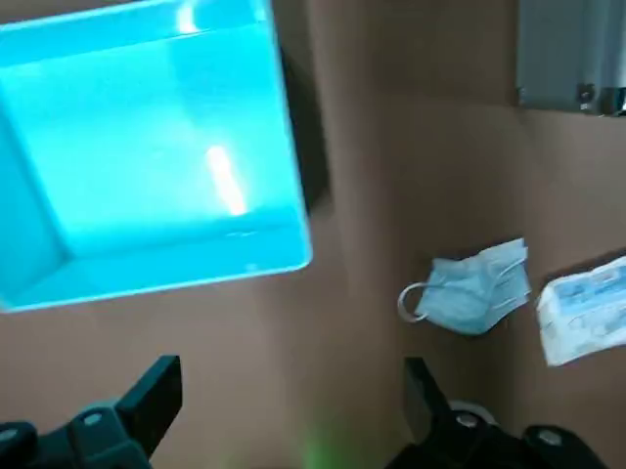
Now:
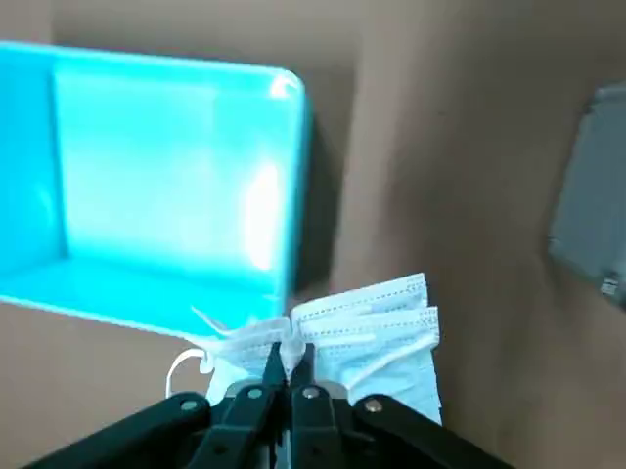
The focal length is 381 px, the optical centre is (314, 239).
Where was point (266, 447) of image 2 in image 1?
on the gripper
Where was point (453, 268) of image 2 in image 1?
[439, 142]
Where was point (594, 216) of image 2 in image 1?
[551, 48]
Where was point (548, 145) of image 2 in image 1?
[495, 0]
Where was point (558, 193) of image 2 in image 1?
[514, 44]
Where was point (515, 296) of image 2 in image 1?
[498, 151]
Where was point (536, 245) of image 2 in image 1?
[505, 99]
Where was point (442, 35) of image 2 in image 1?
out of view
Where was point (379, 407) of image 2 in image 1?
on the gripper
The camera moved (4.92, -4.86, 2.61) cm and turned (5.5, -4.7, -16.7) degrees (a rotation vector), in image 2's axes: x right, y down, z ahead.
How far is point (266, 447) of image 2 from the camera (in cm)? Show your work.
Match in image 1: it moves with the camera, so can't triangulate
Depth by eye ~ 10.2 cm
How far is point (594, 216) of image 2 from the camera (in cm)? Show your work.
Match in image 1: (551, 48)
Lens distortion: small
Corrected for the turn = (551, 48) rotated by (-5.5, 4.7, 16.7) degrees = (629, 162)
Parallax in y = 162 - 216 = -54 px
Pixels from centre = 162 - 239 = -77 px
Depth = (focal length * move down - pixels from centre * move ahead) / parallax = (381 * (-4.86) - (-77) * 2.61) / (-54) = (-1851.66 - (-200.97)) / (-54) = -1650.69 / (-54) = 30.6 cm
